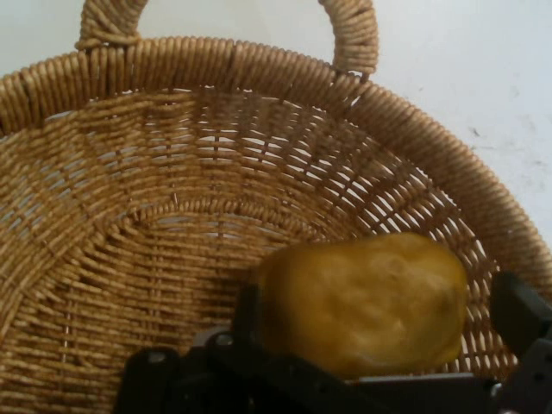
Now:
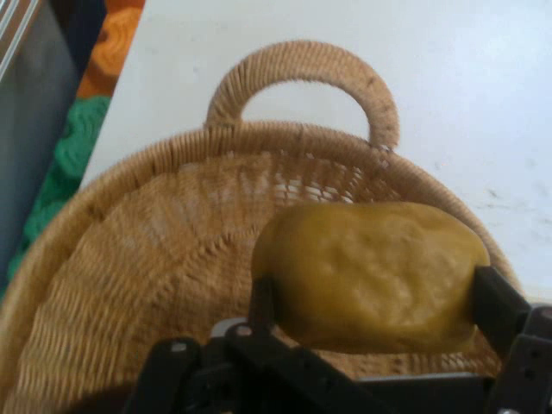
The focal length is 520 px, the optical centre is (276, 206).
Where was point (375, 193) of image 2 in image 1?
[342, 141]
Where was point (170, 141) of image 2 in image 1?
[21, 77]
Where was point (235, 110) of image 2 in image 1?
[127, 18]
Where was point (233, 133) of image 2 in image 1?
[126, 57]
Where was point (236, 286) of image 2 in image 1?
[157, 287]
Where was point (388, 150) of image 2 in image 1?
[362, 77]
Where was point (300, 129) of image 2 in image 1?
[232, 50]
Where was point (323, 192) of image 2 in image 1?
[269, 144]
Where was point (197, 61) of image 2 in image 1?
out of view
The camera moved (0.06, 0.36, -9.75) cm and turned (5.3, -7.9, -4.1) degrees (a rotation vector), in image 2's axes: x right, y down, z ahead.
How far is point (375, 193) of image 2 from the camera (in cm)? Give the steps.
In image 1: (342, 141)
Lens distortion: small
Without the rotation = (342, 141) rotated by (-5.3, 7.9, 4.1) degrees = (419, 196)
Shift in x = 419 - 375 = 44 px
Pixels from centre = 419 - 276 = 143 px
Depth = (focal length × move right - pixels from centre × move ahead) / shift = (520 × 0.06 - 143 × (-9.75)) / 44 = (31.2 - (-1394.25)) / 44 = 1425.45 / 44 = 32.4 cm
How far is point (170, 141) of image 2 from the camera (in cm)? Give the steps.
In image 1: (21, 77)
Lens distortion: small
Without the rotation = (21, 77) rotated by (-5.3, 7.9, 4.1) degrees = (116, 118)
Shift in x = 116 - 170 = -54 px
Pixels from centre = 116 - 276 = -160 px
Depth = (focal length × move right - pixels from centre × move ahead) / shift = (520 × 0.06 - (-160) × (-9.75)) / (-54) = (31.2 - 1560) / (-54) = -1528.8 / (-54) = 28.3 cm
